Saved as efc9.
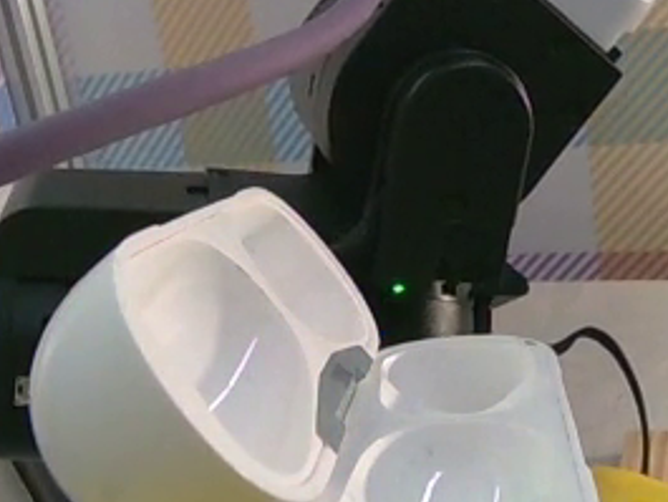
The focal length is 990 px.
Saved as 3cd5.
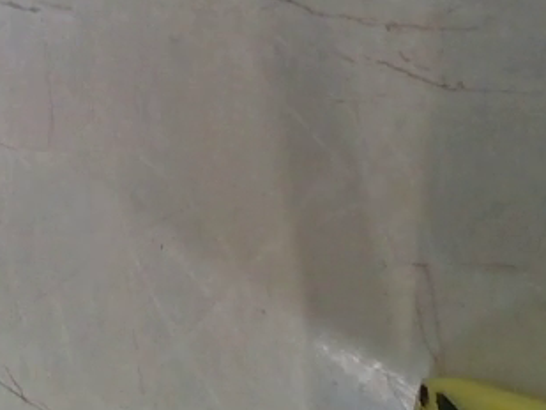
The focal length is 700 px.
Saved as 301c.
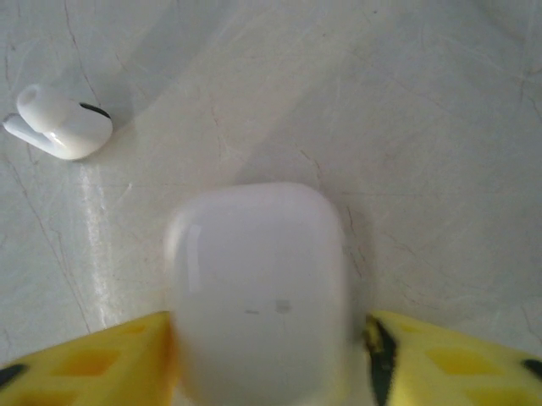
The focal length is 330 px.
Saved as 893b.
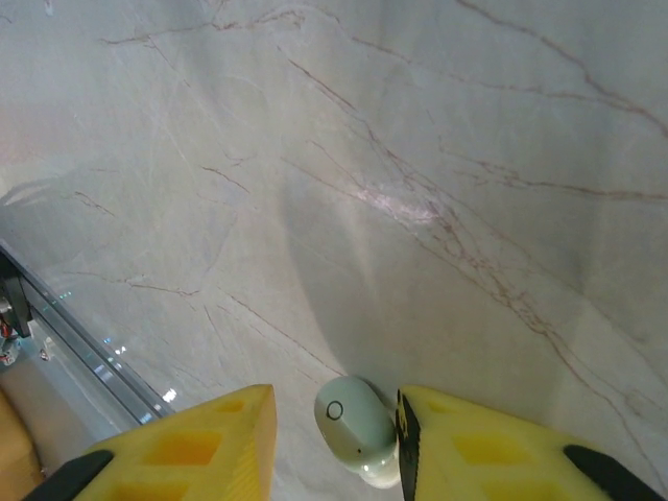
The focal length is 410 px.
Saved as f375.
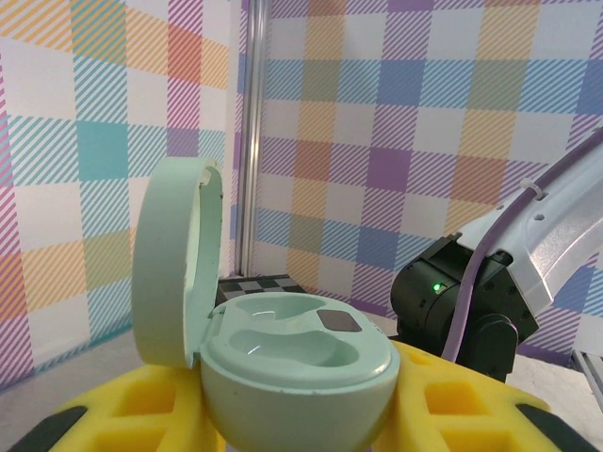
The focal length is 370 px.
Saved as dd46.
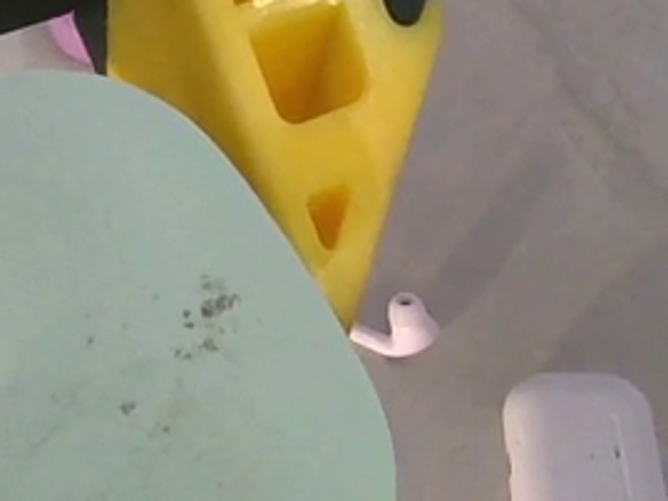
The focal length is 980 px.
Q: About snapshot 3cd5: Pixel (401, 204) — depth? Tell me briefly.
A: It's roughly 9.4 cm from the lens.
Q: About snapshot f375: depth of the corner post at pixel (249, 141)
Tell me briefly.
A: I'd estimate 89.6 cm.
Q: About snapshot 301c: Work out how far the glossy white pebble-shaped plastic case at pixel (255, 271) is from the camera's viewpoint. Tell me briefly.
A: Looks like 7.5 cm.
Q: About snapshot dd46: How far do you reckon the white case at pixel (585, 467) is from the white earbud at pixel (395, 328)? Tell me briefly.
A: Straight line: 7.1 cm.
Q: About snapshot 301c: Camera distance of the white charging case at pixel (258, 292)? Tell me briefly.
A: It's about 7.5 cm away.
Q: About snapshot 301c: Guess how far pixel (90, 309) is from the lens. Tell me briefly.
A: Roughly 10.0 cm from the viewpoint.
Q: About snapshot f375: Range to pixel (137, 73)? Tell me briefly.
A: About 60.2 cm.
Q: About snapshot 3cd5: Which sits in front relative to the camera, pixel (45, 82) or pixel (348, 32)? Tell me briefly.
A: Pixel (348, 32) is closest.
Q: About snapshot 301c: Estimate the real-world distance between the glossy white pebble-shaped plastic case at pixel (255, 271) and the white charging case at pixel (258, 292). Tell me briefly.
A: Just about 0.5 cm.
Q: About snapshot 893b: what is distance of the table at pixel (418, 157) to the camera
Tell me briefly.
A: Its depth is about 7.0 cm.
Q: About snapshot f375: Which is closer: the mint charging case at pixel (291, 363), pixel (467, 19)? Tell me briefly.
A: I'd say the mint charging case at pixel (291, 363).
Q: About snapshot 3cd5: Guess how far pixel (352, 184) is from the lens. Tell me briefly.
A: The depth is 9.6 cm.
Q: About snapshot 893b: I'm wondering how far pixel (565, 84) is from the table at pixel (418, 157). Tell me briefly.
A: That's roughly 2.4 cm.
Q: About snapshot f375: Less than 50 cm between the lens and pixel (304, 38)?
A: No
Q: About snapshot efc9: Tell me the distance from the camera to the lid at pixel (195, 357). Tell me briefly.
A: Depth: 7.7 cm.
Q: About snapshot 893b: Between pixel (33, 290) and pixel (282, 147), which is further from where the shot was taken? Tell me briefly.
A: That's pixel (33, 290).
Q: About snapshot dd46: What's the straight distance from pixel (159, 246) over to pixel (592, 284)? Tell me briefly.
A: Approximately 30.3 cm.
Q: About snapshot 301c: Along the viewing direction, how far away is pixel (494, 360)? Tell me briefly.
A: I'd say 6.4 cm.
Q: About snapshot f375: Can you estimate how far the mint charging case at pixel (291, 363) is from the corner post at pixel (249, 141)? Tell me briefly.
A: It's about 87.3 cm.
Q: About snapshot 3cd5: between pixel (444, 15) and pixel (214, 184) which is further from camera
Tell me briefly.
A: Pixel (214, 184), I'd say.
